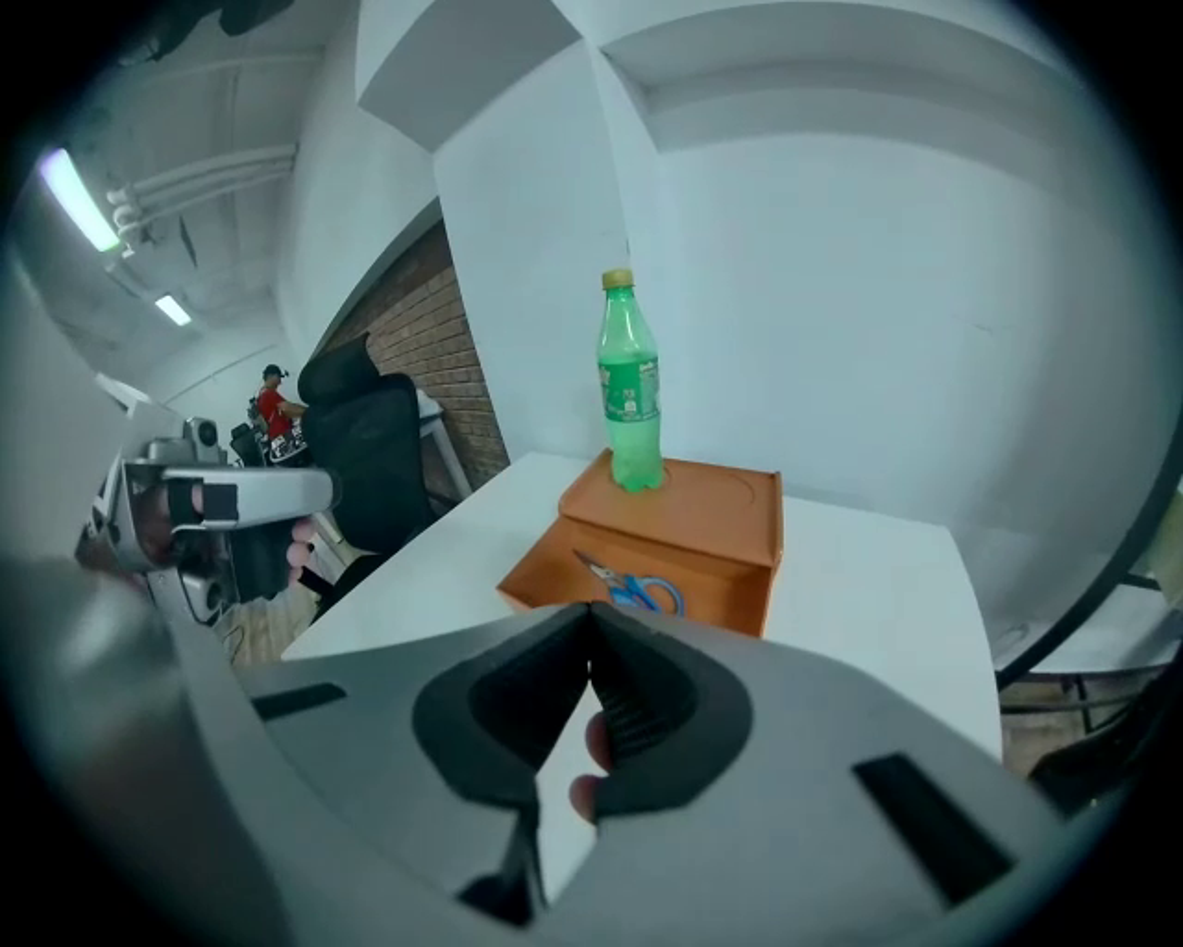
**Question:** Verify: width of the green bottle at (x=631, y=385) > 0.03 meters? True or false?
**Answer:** true

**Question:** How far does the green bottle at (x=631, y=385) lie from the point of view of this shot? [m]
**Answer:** around 0.256 meters

